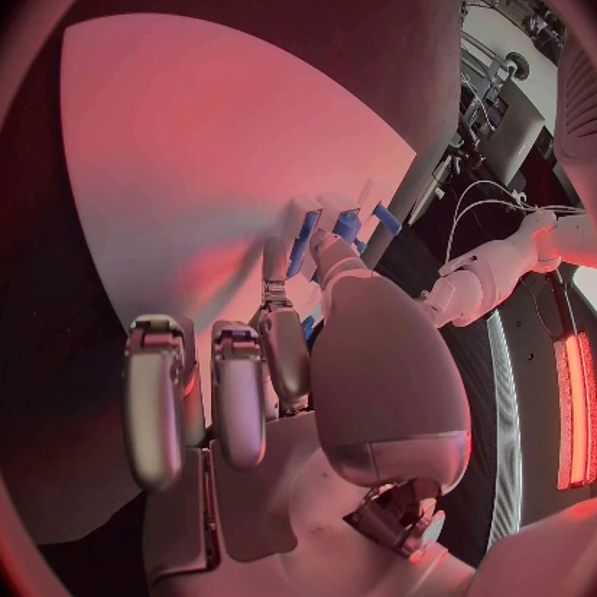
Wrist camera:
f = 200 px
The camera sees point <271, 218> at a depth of 0.116m.
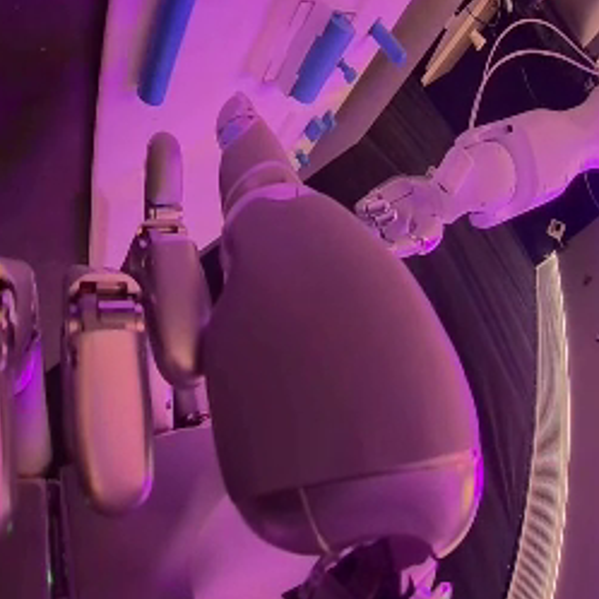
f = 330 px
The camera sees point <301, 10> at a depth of 0.157m.
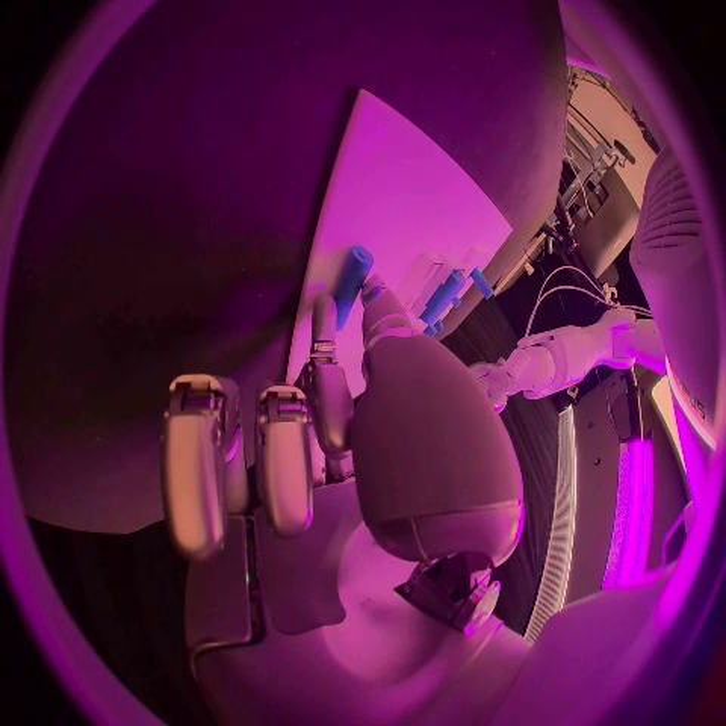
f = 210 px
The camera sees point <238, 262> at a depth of 0.076m.
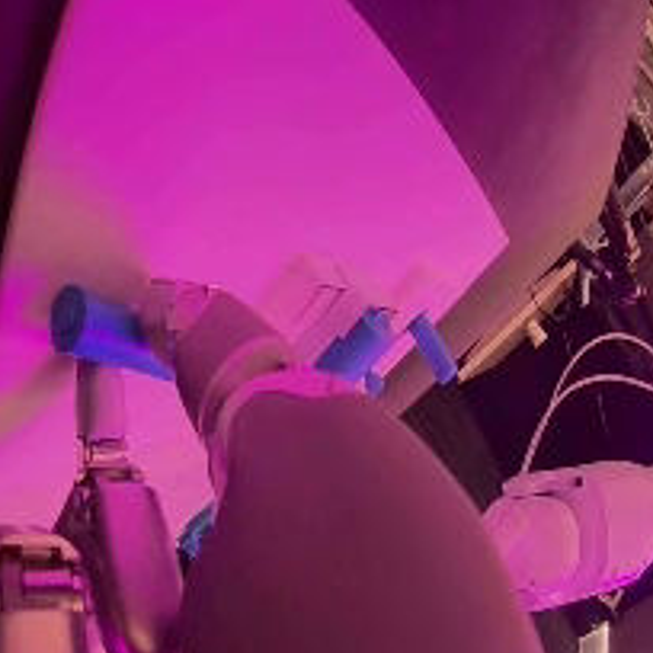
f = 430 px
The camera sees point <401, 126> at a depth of 0.154m.
